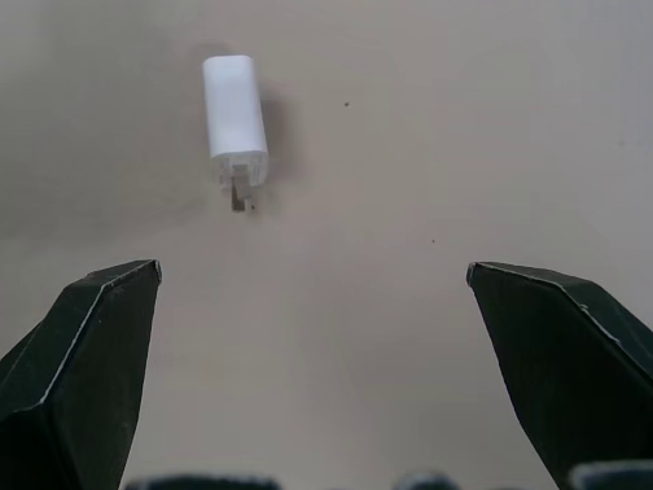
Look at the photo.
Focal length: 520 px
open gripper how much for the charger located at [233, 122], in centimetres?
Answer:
The charger located at [233, 122] has a width of 2.3 centimetres.
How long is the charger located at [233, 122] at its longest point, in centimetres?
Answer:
At its longest, the charger located at [233, 122] measures roughly 6.8 centimetres.
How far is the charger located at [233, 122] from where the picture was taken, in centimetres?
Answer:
The z-distance from the camera to the charger located at [233, 122] is 21.4 centimetres.
